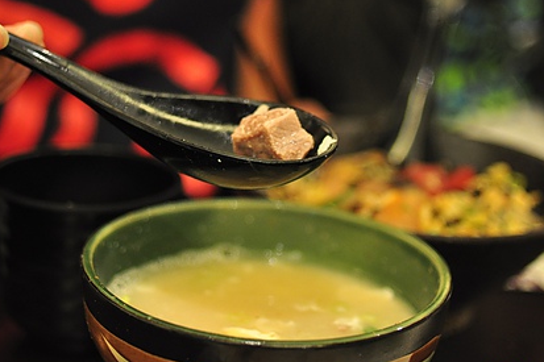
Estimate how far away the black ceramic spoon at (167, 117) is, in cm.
40.2
